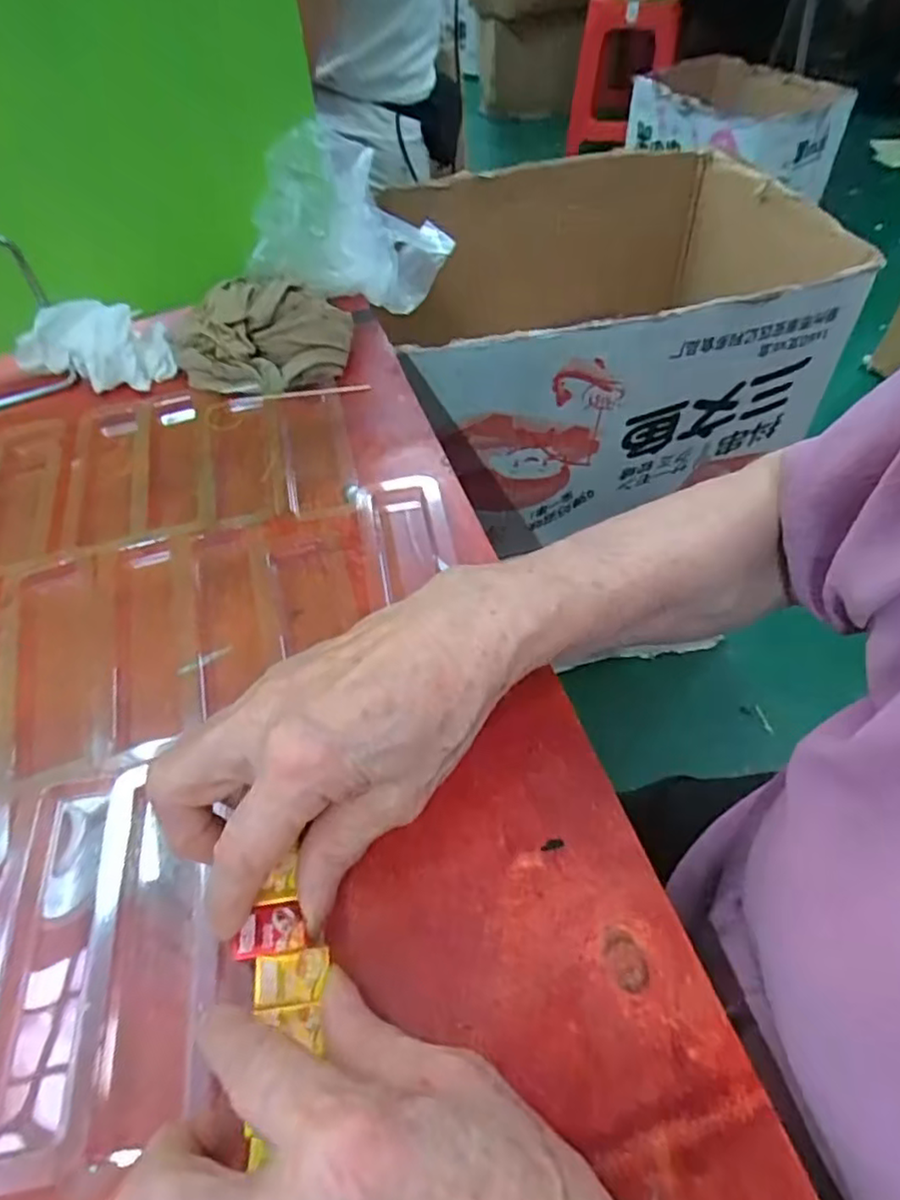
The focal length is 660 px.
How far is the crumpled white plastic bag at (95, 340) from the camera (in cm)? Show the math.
Edges: (15, 342), (178, 366)
Actual span ≈ 11.5 cm
Apparent span = √((178 - 15)² + (366 - 342)²) = 165 px
Distance from the camera = focal length × actual span / apparent span = 660 × 11.5 / 165 = 46.0 cm
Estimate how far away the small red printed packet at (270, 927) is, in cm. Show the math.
Edges: (233, 944), (306, 929)
Actual span ≈ 2.6 cm
Apparent span = √((306 - 233)² + (944 - 929)²) = 75 px
Distance from the camera = focal length × actual span / apparent span = 660 × 2.6 / 75 = 22.9 cm
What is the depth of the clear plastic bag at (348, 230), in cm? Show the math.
Edges: (260, 194), (455, 247)
Actual span ≈ 15.2 cm
Apparent span = √((455 - 260)² + (247 - 194)²) = 202 px
Distance from the camera = focal length × actual span / apparent span = 660 × 15.2 / 202 = 49.7 cm
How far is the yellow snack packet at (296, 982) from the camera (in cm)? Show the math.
Edges: (254, 975), (327, 975)
Actual span ≈ 2.5 cm
Apparent span = 327 - 254 = 73 px
Distance from the camera = focal length × actual span / apparent span = 660 × 2.5 / 73 = 22.6 cm
